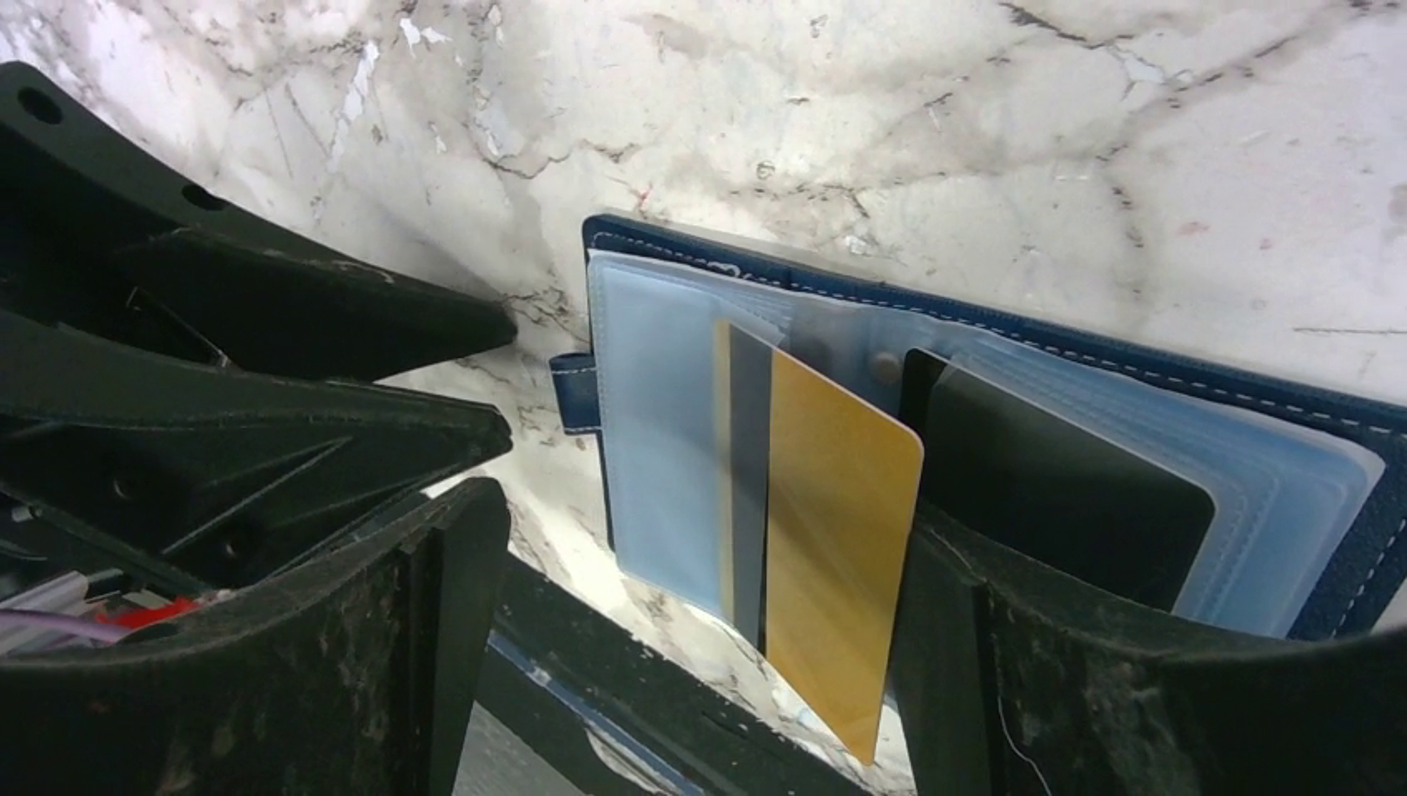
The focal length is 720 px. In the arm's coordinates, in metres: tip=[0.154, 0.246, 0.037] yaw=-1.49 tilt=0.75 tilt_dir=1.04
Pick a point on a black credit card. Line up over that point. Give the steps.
Black credit card: pixel (1057, 493)
Spot straight below the gripper: (720, 466)
Error right in the picture ≈ 0.065 m
Error up in the picture ≈ 0.016 m, ignoring height (the point only appears below the landing spot because of the viewpoint)
Picture right, in the arm's axes = (cos(yaw), sin(yaw)) = (cos(-1.49), sin(-1.49)) = (0.081, -0.997)
Picture up, in the arm's axes = (-sin(yaw), cos(yaw)) = (0.997, 0.081)
Move = error right × picture right + error up × picture up = 0.065 × (0.081, -0.997) + 0.016 × (0.997, 0.081) = (0.021, -0.064) m
Target = tip + move = (0.154, 0.246) + (0.021, -0.064) = (0.175, 0.182) m
Length of the move = √(0.021² + (-0.064)²) = 0.067 m
Already lined up (within 0.02 m)? 0.067 ≥ 0.02, so no
